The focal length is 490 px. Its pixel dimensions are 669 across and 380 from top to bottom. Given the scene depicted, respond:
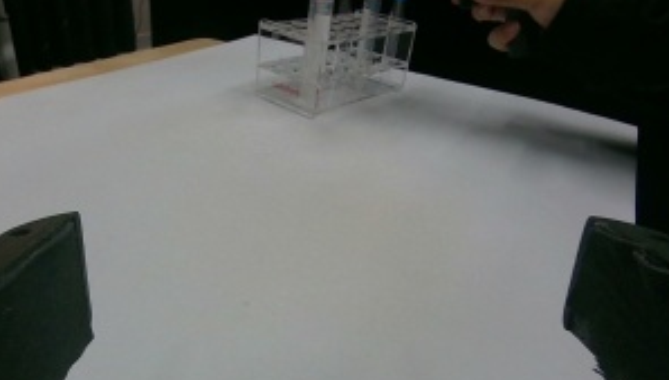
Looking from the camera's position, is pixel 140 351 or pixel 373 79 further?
pixel 373 79

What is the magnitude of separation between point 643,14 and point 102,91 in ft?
1.546

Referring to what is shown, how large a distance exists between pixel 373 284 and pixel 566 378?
0.097 metres

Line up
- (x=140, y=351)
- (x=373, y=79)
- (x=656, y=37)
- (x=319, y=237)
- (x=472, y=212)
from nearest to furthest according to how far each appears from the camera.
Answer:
(x=140, y=351), (x=319, y=237), (x=472, y=212), (x=656, y=37), (x=373, y=79)

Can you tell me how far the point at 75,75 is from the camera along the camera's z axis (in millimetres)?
544

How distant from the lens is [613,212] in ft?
1.238

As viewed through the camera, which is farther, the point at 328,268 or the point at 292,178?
the point at 292,178

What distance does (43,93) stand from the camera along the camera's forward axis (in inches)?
17.15

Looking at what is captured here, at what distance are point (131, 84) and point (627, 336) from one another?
49.6 cm

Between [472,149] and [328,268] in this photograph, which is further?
[472,149]

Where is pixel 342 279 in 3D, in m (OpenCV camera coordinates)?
(0.004, 0.048, 0.262)

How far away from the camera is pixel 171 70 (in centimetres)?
54.1

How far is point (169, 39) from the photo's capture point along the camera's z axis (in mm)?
1552

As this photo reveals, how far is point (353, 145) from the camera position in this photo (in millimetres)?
421

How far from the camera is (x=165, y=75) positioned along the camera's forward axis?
52.2cm

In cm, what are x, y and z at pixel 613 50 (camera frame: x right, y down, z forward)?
(22.7, -11.3, 43.1)

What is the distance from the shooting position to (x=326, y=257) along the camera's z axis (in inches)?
10.95

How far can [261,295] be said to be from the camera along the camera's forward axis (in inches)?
9.50

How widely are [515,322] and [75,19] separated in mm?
2582

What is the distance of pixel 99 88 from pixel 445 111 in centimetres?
35.1

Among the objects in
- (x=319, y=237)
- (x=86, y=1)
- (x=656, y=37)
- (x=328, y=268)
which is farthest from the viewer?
(x=86, y=1)

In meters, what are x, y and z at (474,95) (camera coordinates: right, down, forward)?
(0.159, -0.108, 0.589)

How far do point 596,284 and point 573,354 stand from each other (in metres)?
0.180
